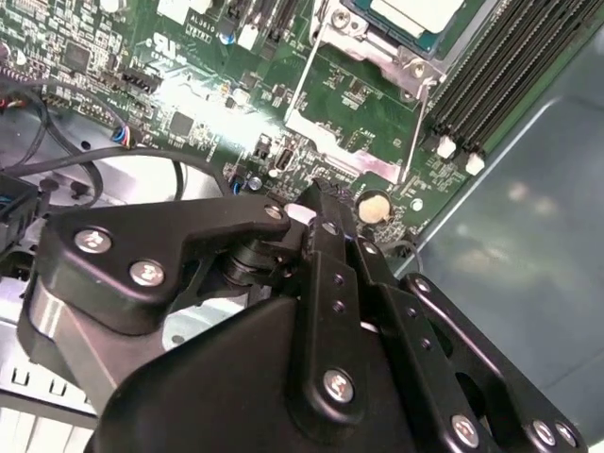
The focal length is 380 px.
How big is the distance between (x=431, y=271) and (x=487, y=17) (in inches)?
5.38

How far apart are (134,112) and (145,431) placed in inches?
7.51

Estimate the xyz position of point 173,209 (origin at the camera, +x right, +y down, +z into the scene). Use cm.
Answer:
(-3.1, -0.4, 9.0)

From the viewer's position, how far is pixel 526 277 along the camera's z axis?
21.3 cm

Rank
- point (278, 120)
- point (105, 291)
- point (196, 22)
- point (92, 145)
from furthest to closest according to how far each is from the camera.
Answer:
point (92, 145), point (278, 120), point (196, 22), point (105, 291)

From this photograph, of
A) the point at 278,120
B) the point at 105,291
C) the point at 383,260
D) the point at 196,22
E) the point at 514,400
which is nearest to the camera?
the point at 105,291

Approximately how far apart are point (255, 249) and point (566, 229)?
168mm

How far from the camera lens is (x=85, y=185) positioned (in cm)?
24.3

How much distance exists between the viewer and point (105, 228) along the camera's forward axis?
0.238 feet

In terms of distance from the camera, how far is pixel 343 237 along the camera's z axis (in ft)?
0.407

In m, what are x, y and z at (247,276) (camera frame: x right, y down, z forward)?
(-0.015, 0.015, 0.107)

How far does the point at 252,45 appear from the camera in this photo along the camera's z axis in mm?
169

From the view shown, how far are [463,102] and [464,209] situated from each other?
0.201ft

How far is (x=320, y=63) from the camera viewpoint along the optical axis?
0.622 ft

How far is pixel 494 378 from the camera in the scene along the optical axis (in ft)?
0.305

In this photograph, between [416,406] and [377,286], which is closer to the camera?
[416,406]

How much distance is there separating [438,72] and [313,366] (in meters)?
0.174

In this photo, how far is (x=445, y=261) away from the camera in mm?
217

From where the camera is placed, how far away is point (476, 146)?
20.5 centimetres

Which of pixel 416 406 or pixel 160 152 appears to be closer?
pixel 416 406

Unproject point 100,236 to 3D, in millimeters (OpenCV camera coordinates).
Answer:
(-38, 2, 70)

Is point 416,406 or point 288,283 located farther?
point 288,283

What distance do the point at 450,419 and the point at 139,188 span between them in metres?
0.227
